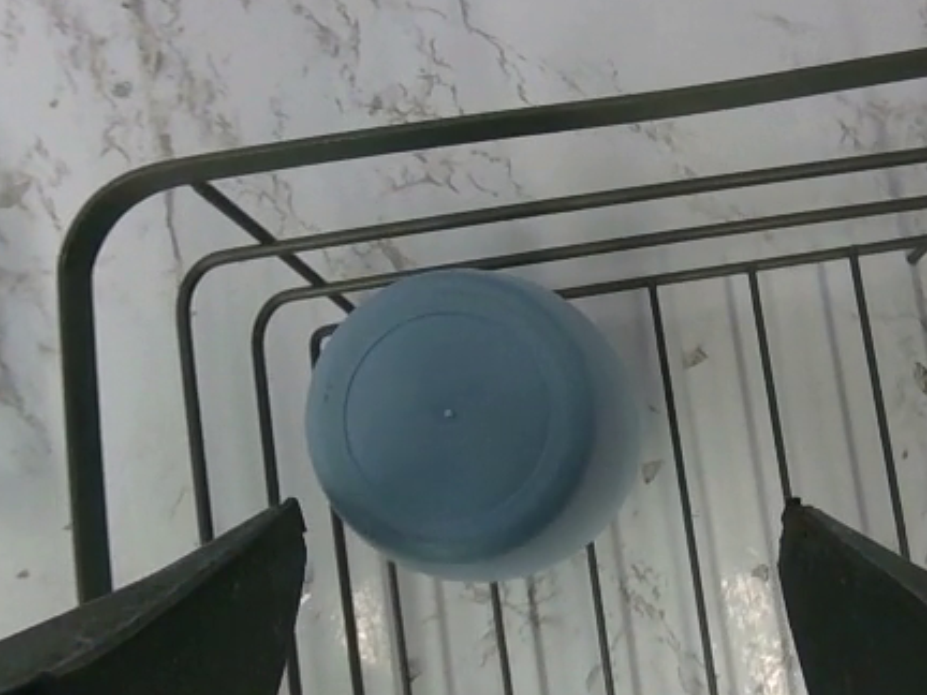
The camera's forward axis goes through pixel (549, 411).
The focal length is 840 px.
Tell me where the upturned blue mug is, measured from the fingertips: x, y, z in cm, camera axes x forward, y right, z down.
(-0.2, -1.4, -1.9)
